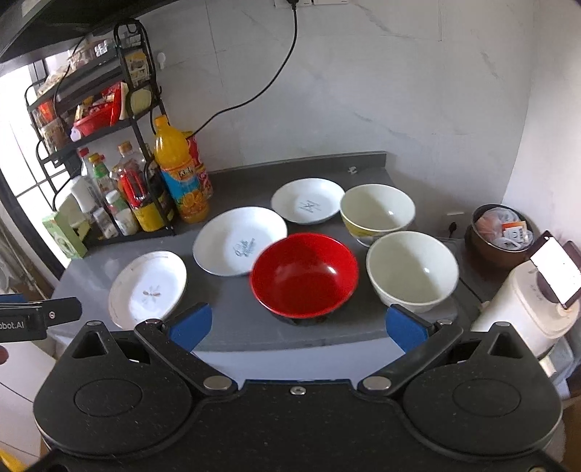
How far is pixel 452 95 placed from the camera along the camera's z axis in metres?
0.593

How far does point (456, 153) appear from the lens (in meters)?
0.725

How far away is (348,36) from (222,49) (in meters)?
0.307

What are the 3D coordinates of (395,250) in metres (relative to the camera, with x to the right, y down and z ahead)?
(0.171, 0.020, 0.449)

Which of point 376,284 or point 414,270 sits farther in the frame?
point 414,270

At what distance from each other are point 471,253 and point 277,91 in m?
0.750

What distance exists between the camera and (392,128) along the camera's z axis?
26.71 inches

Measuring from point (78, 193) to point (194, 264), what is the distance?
0.424 meters

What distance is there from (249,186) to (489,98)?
0.797 m

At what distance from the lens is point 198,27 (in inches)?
18.29

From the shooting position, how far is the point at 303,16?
1.539 feet

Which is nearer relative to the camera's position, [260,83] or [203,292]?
[203,292]

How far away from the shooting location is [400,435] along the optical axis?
3.8 centimetres

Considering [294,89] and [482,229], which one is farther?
[482,229]

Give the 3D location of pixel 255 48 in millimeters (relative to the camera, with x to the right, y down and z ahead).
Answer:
(-102, -458, 522)

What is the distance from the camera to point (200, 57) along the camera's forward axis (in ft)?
1.714

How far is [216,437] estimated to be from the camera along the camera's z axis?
0.038 meters

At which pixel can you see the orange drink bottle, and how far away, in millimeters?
[180,178], 569 millimeters
